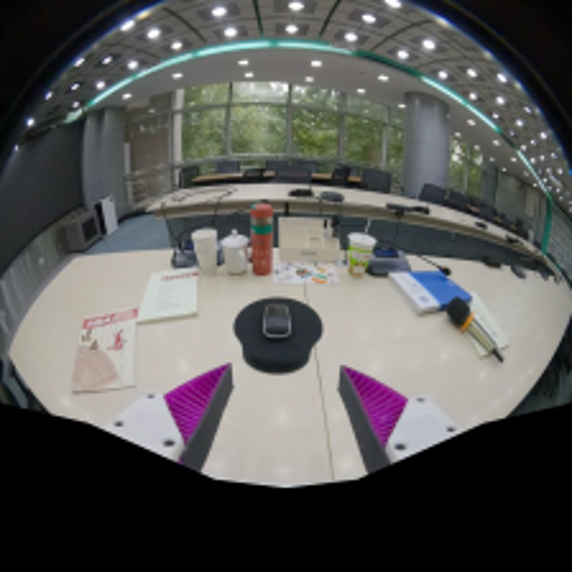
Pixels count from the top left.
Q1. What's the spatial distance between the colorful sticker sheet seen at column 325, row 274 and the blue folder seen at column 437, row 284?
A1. Somewhere around 16.4 inches.

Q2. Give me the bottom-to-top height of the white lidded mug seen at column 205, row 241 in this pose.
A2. It's 5.5 inches tall.

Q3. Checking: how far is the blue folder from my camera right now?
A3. Estimated at 26.1 inches.

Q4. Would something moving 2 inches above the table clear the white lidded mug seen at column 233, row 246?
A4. nope

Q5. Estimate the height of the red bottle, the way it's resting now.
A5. I'd say 8.7 inches.

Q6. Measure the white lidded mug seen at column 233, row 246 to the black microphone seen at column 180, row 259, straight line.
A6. That's roughly 10.2 inches.

